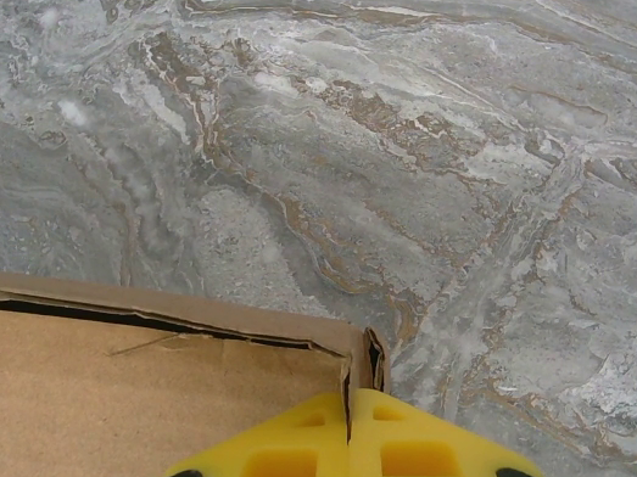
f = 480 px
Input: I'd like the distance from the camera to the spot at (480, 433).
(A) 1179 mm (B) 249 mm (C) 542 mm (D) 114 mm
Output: (B)
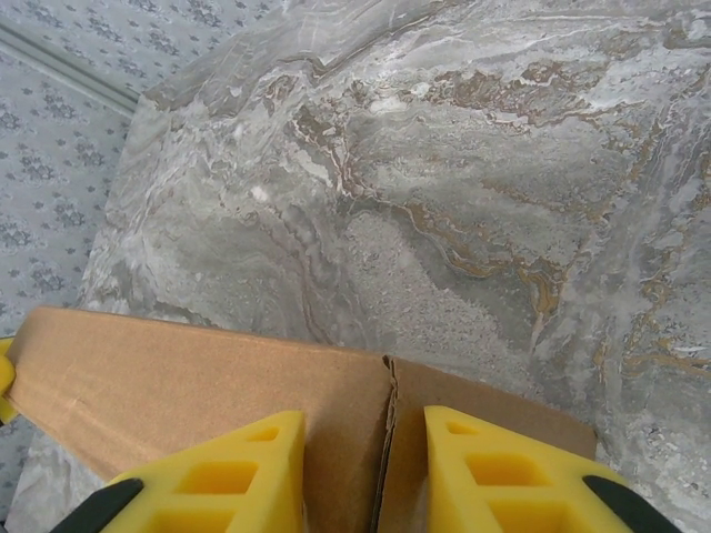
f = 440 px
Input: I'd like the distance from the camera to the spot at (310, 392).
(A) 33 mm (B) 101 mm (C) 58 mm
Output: (B)
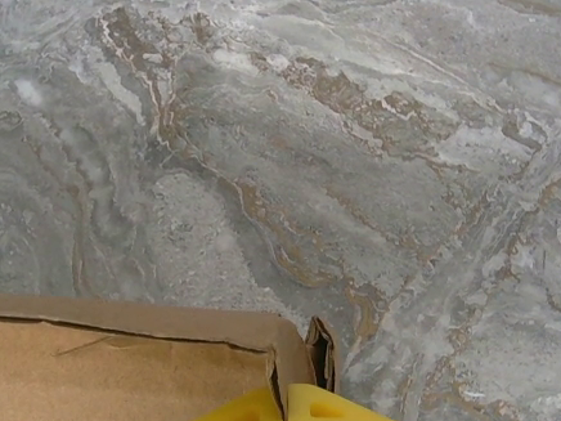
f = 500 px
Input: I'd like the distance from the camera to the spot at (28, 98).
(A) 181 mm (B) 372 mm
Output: (B)
